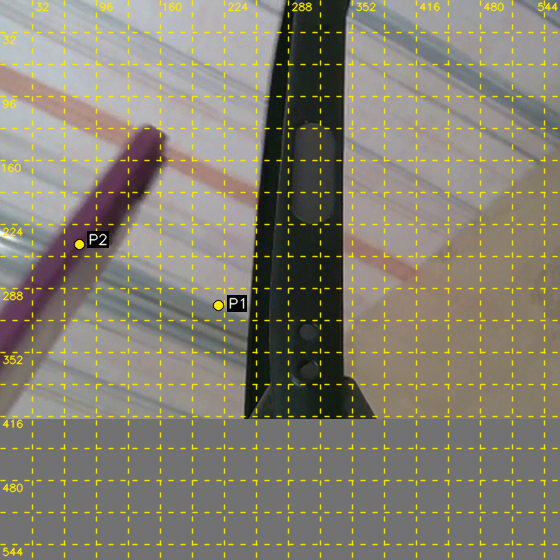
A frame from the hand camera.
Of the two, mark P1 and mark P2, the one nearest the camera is mark P2.
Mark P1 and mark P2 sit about 28.5 inches from each other.
